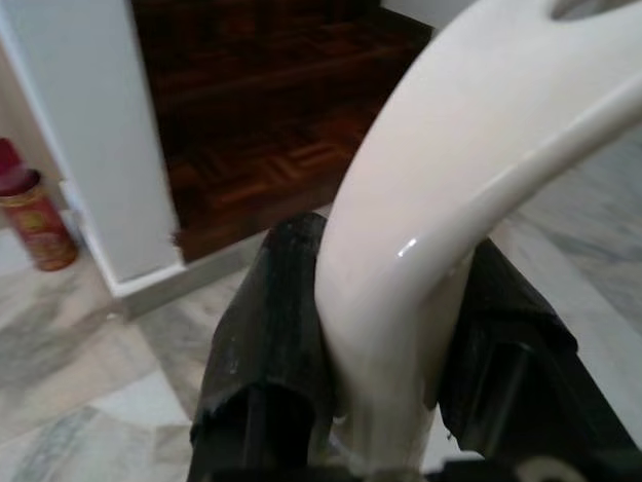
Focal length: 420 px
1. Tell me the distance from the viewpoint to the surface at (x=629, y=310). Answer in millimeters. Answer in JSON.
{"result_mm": 1016}
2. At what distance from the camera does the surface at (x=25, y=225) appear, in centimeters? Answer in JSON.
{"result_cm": 87.3}
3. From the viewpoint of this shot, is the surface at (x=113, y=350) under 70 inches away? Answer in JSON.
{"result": true}
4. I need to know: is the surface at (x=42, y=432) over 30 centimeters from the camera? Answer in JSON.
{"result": true}
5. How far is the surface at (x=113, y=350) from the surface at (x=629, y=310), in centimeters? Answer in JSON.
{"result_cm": 119.0}
